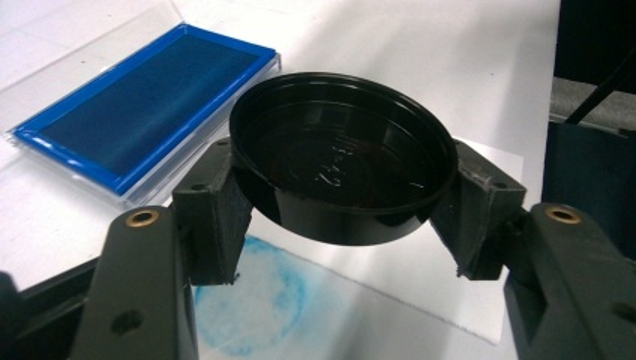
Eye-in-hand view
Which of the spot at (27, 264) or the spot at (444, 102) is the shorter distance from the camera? The spot at (27, 264).
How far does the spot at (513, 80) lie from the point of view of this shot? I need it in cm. 22.3 cm.
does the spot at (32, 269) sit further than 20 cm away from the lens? No.
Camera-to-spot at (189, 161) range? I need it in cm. 17.8 cm.
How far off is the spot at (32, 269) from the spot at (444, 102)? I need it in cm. 23.6 cm.
